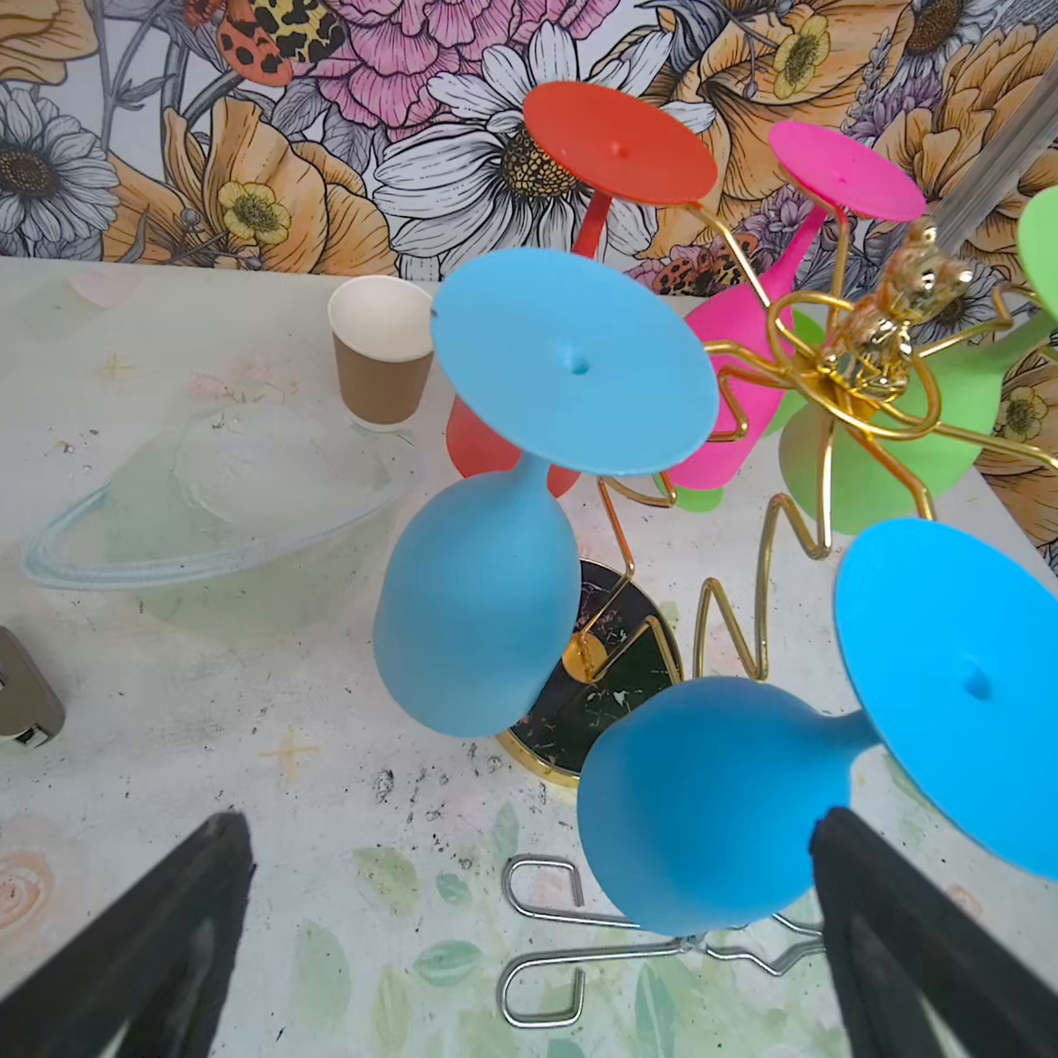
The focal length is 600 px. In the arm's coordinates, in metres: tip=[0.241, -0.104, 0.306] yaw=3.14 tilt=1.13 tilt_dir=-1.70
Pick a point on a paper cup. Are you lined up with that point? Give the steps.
Paper cup: pixel (378, 354)
Spot straight below the gripper: (388, 950)
Offset right in the image ≈ -0.058 m
Offset up in the image ≈ 0.334 m
Image right, in the arm's axes = (cos(yaw), sin(yaw)) = (cos(3.14), sin(3.14)) = (-1.000, 0.002)
Image up, in the arm's axes = (-sin(yaw), cos(yaw)) = (-0.002, -1.000)
Move = offset right × image right + offset up × image up = -0.058 × (-1.000, 0.002) + 0.334 × (-0.002, -1.000) = (0.057, -0.334) m
New position = tip + move = (0.241, -0.104) + (0.057, -0.334) = (0.298, -0.438) m
Distance to move = √(0.057² + (-0.334)²) = 0.339 m
Lined up (within 0.02 m)? 0.339 ≥ 0.02, so no
